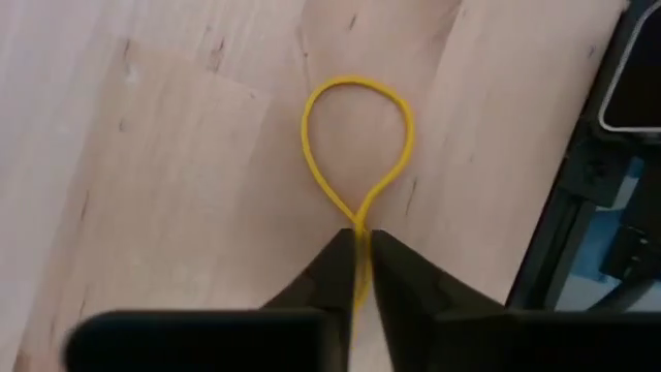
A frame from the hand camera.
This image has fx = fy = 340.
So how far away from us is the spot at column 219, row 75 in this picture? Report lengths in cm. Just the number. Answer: 9.7
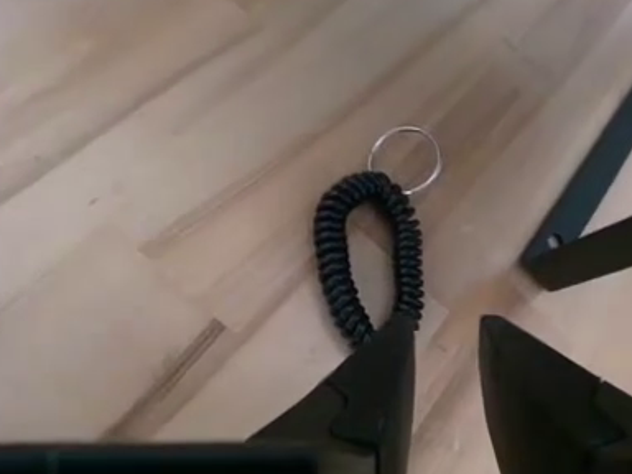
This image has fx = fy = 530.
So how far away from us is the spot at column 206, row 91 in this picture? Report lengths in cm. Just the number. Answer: 17.5
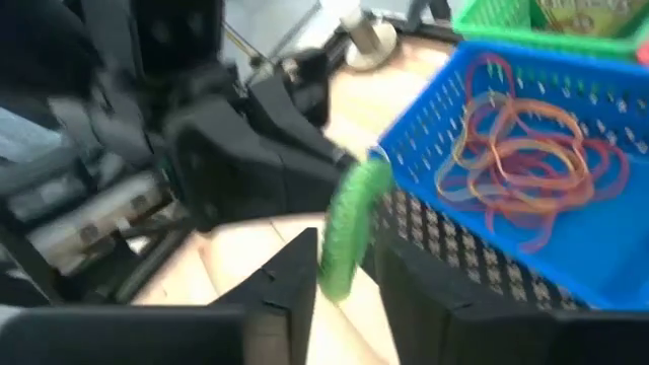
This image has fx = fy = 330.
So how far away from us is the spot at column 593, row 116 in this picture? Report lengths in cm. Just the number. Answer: 19.0
